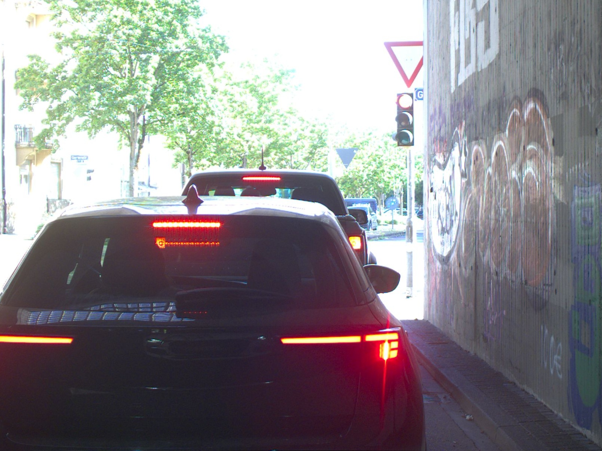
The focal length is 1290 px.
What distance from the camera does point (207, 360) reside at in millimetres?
4306

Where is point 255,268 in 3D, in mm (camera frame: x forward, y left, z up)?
(4678, 167, -155)

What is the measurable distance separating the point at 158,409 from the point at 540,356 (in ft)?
18.2

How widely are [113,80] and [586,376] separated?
53.4 metres

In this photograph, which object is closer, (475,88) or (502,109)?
(502,109)

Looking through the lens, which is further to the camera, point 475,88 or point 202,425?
point 475,88

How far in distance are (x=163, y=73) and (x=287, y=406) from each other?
50817 millimetres

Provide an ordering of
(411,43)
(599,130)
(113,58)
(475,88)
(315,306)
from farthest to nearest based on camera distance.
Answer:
1. (113,58)
2. (411,43)
3. (475,88)
4. (599,130)
5. (315,306)

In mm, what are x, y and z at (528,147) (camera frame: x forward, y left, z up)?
(9893, -1750, 597)

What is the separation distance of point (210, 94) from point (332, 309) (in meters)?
52.0

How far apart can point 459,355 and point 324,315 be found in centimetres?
729

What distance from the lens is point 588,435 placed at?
7814mm

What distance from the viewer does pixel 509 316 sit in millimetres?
10739

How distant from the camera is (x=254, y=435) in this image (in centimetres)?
427

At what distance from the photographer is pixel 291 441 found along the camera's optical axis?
4472mm

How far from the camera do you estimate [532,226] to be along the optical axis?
9.74 metres

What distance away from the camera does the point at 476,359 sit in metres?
11.9

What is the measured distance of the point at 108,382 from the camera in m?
4.38

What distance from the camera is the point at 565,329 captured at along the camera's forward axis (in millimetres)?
8556

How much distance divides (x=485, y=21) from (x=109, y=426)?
8.35 m

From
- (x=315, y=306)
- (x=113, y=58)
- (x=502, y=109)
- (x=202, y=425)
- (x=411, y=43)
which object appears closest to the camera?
(x=202, y=425)

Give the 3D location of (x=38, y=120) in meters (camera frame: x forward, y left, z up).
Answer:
(63.49, 12.90, 5.15)

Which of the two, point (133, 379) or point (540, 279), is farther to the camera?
point (540, 279)
